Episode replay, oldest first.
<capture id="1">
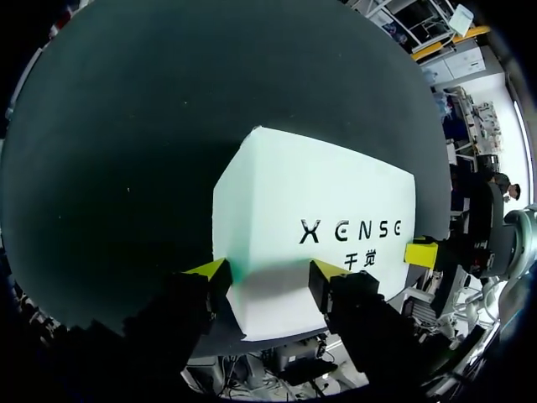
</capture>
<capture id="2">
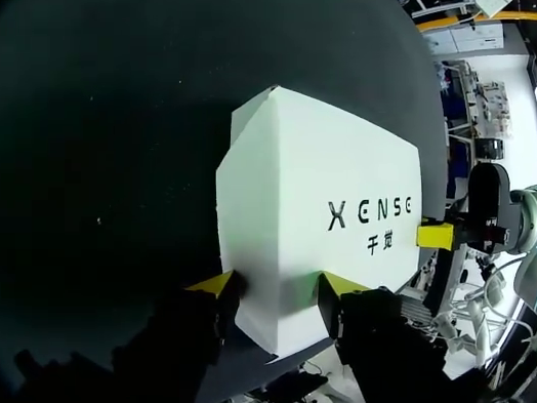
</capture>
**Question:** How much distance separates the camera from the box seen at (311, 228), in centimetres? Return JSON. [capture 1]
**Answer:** {"answer_cm": 10.8}

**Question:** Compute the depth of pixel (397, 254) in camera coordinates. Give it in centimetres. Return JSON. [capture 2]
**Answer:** {"answer_cm": 17.1}

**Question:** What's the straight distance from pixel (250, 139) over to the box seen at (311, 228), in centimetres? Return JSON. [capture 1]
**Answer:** {"answer_cm": 6.6}

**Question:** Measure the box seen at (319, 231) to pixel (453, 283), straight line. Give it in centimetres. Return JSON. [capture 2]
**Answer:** {"answer_cm": 177.1}

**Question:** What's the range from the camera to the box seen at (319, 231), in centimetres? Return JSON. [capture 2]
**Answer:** {"answer_cm": 10.7}

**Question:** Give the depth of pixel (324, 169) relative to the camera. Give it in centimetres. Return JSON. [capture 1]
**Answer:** {"answer_cm": 11.2}

